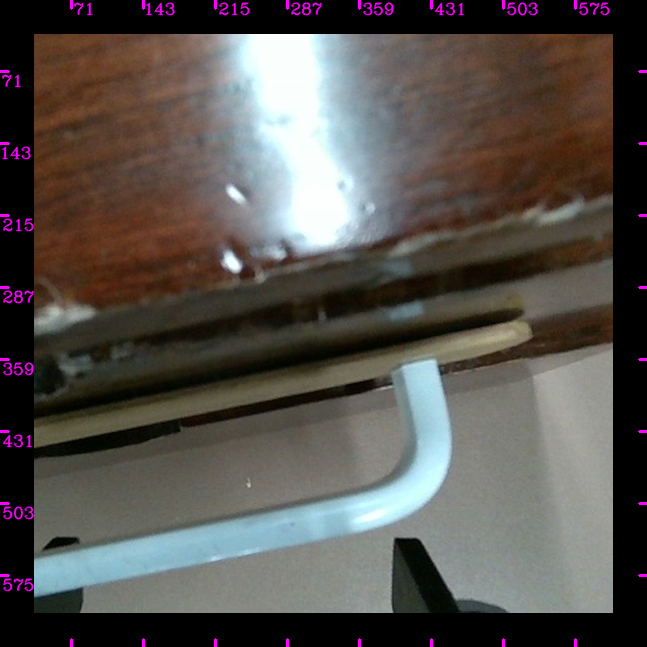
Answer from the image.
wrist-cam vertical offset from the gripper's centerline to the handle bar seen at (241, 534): Up 3.4 centimetres
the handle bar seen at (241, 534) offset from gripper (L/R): Right 0.5 centimetres
